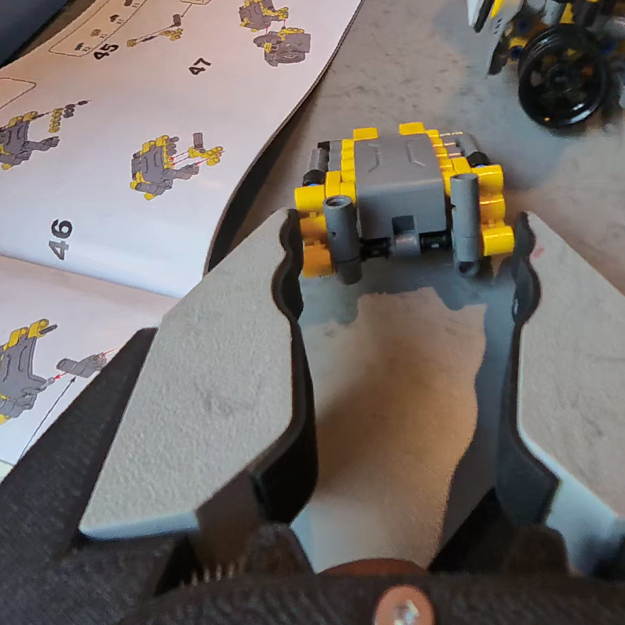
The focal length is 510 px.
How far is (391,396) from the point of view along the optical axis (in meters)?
0.143

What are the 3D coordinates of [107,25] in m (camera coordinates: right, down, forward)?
(-0.090, -0.133, 0.245)

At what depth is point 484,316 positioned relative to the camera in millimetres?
147

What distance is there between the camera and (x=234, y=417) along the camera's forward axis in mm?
80

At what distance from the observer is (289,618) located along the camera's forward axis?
0.054 meters

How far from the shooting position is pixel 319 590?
2.20 inches

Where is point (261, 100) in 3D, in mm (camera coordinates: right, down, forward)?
(-18, -83, 199)

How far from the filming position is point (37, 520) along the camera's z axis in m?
0.072

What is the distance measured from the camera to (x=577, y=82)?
15.5 cm

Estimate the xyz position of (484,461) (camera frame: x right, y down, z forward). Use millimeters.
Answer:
(46, 38, 130)

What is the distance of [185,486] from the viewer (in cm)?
7.3

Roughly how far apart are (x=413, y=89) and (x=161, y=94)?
0.324ft

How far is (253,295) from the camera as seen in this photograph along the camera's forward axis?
10.2 centimetres
